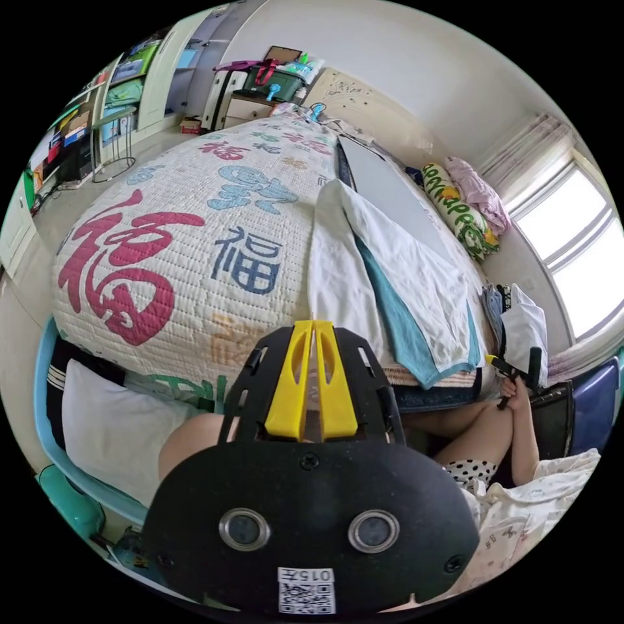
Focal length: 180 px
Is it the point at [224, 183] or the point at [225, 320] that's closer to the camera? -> The point at [225, 320]
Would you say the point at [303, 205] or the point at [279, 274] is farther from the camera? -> The point at [303, 205]
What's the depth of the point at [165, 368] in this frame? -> Approximately 279 mm
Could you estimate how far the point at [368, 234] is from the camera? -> Approximately 491 mm
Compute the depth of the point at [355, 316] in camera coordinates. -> Approximately 361 mm
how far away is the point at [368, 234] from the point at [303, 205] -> Approximately 213 mm
